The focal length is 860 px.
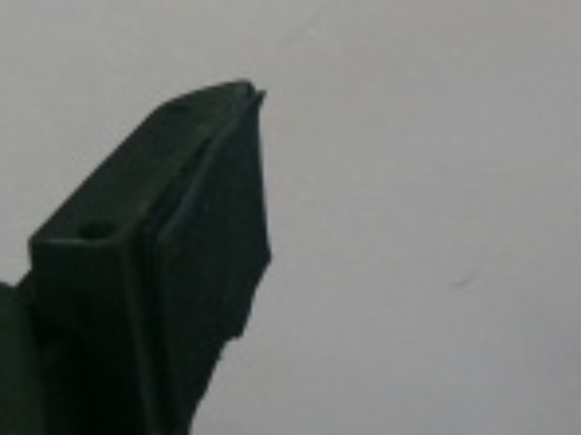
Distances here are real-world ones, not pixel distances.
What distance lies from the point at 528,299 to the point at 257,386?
0.191 feet

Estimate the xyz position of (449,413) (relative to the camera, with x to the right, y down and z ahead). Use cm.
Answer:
(3.0, 3.7, 16.4)

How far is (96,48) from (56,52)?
1.3cm

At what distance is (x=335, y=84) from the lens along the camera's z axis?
255 millimetres

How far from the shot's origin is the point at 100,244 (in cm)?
7.1

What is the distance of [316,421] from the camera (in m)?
0.169

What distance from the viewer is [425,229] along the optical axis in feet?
0.663

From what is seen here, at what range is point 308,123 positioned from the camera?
242 millimetres

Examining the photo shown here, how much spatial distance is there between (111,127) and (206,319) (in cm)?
17.8

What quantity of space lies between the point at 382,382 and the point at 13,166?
129 mm

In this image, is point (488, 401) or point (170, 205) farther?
point (488, 401)

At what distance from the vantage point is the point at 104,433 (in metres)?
0.078

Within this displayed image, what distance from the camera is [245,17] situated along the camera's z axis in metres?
0.297

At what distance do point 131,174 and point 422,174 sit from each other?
14.4 cm

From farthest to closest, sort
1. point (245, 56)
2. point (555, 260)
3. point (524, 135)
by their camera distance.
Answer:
point (245, 56) > point (524, 135) > point (555, 260)

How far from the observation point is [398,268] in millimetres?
194

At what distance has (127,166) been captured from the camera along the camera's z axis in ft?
0.274

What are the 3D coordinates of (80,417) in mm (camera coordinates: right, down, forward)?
(-17, 16, 77)

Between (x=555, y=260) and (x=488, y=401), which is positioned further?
(x=555, y=260)

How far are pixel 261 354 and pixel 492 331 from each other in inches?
1.88

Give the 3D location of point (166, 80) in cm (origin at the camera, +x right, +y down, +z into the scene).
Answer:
(-3.7, -4.3, 27.2)

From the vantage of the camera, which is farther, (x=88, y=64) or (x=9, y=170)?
(x=88, y=64)

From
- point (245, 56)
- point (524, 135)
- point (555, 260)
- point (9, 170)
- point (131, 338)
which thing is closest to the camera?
point (131, 338)
